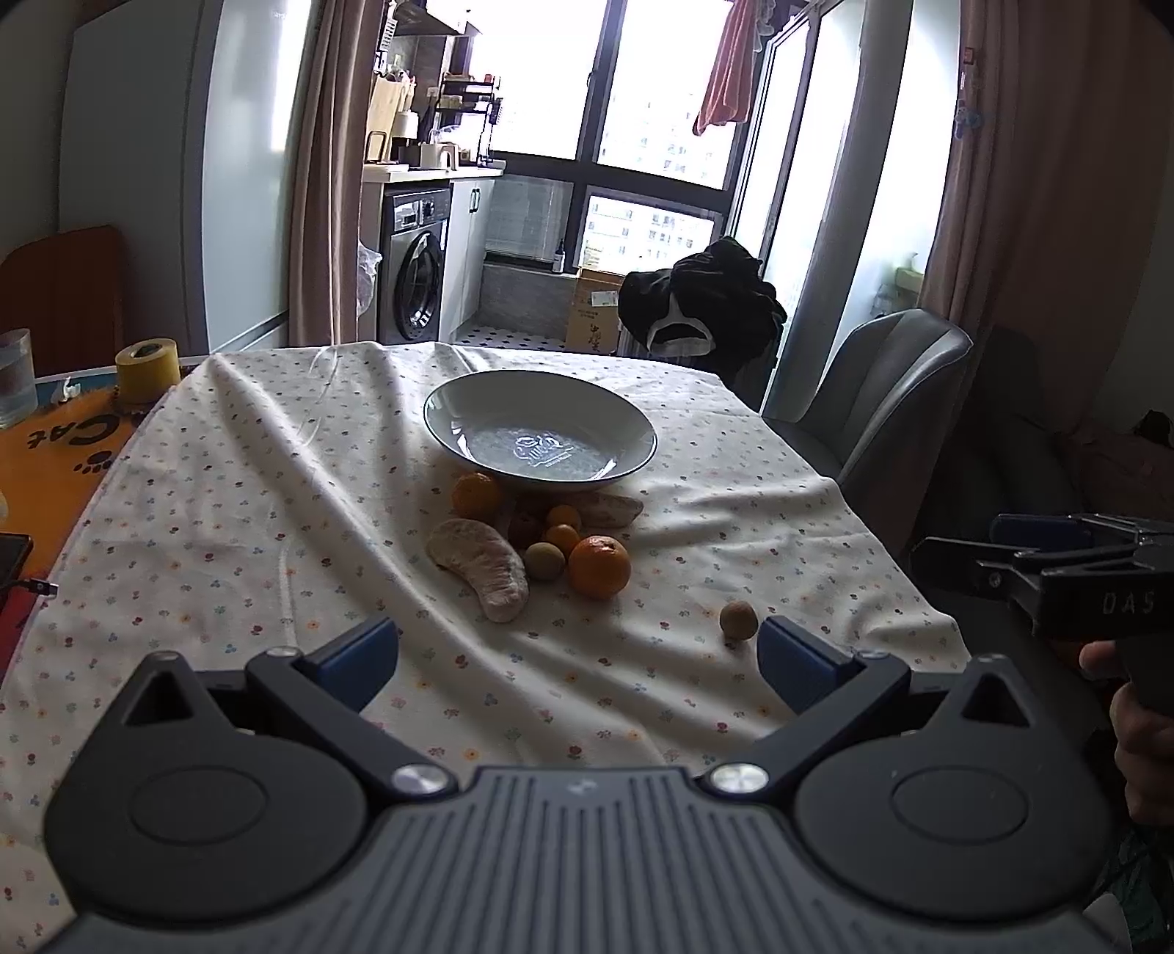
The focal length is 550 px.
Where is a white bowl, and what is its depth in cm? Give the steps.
Pixel: (552, 432)
Opposite edges: (424, 406), (654, 452)
Span in the image = √((654 − 424)² + (452 − 406)²) = 235 px
Actual span ≈ 20.6 cm
Depth = focal length × actual span / span in the image = 550 × 20.6 / 235 = 48.2 cm
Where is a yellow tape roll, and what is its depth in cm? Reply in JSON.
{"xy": [148, 365], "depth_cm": 44.8}
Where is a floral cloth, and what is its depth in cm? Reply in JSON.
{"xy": [275, 505], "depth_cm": 37.3}
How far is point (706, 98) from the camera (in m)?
1.867
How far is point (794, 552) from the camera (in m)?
0.445
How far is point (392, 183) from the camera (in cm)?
152.2
